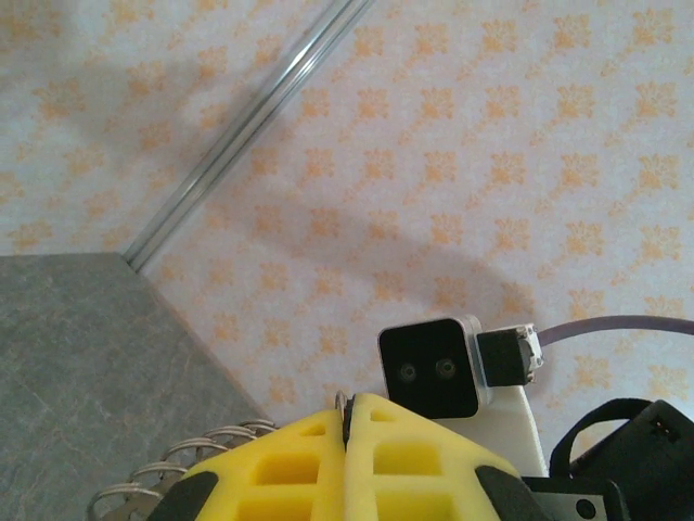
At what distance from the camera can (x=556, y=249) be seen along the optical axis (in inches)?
23.63

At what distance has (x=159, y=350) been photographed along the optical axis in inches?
24.01

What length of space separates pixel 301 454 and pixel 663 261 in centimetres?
66.4

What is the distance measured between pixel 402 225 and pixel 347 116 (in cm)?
19.0

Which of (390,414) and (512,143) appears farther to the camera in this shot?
(512,143)

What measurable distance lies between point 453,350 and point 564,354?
51.3 centimetres

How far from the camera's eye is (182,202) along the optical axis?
0.711m

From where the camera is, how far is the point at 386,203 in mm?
655

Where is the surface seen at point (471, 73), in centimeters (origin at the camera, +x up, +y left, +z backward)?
(27.4, -18.8, -61.7)

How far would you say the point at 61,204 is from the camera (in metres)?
0.540

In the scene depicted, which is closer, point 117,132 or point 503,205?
point 117,132

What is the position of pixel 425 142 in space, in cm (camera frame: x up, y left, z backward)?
(17.7, -12.5, -63.7)

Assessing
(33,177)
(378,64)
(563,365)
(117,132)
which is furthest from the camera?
(378,64)

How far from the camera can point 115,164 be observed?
0.560 m

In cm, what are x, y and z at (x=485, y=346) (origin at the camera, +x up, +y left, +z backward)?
(-3.6, -6.0, -17.9)

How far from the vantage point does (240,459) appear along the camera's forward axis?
7.0cm

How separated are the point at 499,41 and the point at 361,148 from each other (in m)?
0.245

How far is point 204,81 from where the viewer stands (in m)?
0.564

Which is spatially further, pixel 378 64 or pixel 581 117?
pixel 378 64

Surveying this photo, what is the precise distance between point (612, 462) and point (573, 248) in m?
0.454

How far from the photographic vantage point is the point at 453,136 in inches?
24.69

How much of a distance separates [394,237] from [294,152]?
211 mm

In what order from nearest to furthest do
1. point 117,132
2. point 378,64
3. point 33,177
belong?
point 33,177
point 117,132
point 378,64
